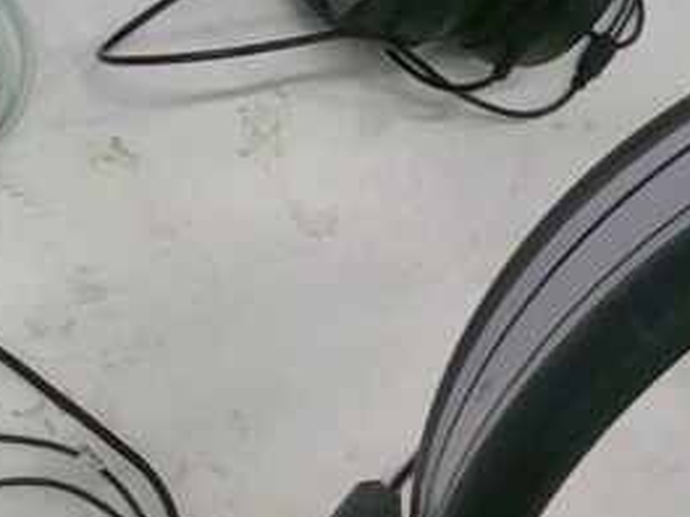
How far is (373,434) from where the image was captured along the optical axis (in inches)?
20.86

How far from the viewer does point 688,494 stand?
2.008 feet

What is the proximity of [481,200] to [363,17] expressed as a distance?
0.122m

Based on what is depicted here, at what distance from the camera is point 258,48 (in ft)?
1.742

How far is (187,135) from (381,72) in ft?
0.347

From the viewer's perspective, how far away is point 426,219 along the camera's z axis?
1.837 ft

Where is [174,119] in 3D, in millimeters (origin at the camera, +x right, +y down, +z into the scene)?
(-71, -58, 510)

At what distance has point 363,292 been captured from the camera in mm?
538

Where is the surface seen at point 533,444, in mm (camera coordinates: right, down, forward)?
(16, 16, 94)

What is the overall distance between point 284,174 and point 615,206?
0.417m

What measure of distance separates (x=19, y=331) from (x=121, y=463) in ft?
0.218

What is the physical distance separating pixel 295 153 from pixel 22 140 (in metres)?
0.119

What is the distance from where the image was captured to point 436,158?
56.9cm

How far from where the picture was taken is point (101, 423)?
1.552 ft

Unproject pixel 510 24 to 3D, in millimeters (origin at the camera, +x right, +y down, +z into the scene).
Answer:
(76, -104, 518)

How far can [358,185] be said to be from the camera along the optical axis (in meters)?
0.547

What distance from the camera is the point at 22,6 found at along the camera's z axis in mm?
488

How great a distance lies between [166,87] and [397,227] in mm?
124
